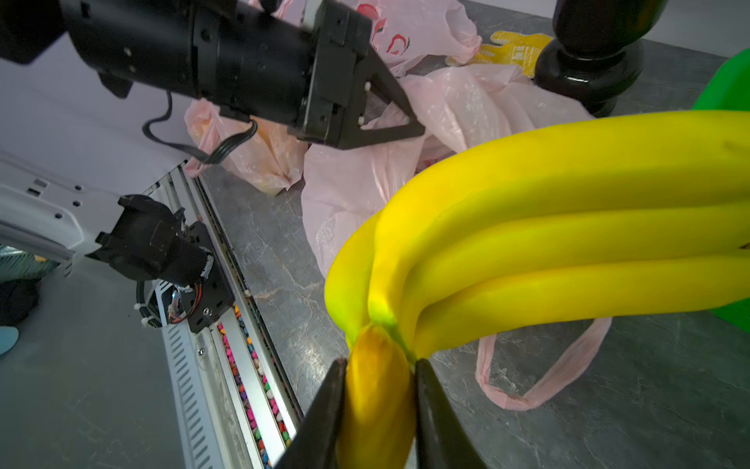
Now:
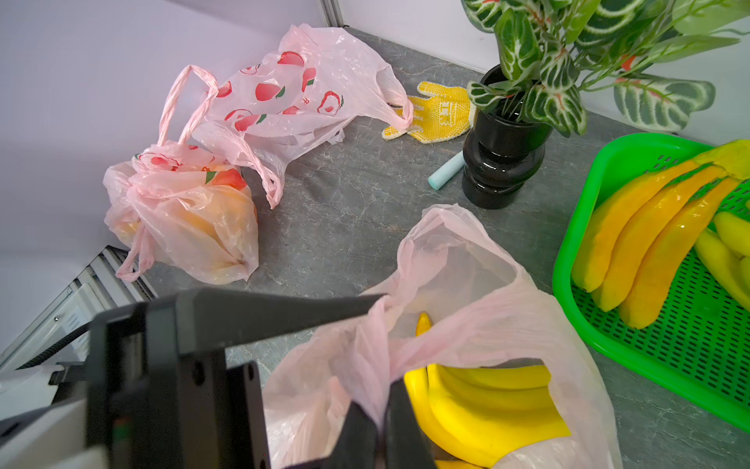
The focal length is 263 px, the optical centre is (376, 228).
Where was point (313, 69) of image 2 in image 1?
[385, 19]
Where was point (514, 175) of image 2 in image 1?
[600, 87]
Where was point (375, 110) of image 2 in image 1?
[441, 44]
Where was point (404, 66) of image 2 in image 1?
[479, 20]
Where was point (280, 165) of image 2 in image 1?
hidden
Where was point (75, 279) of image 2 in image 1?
[156, 182]
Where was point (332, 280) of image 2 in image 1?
hidden
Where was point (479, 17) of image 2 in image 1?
out of view
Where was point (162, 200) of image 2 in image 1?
hidden
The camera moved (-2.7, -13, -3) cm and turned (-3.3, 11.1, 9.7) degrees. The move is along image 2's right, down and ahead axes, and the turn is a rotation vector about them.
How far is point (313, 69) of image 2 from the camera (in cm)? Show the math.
Match in image 1: (385, 19)
Lens distortion: small, but non-square pixels can throw off triangulation
Estimated depth ≈ 55.0 cm
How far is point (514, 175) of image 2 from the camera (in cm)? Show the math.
Match in image 1: (600, 87)
Lens distortion: small, but non-square pixels can throw off triangulation
Estimated depth ≈ 34.4 cm
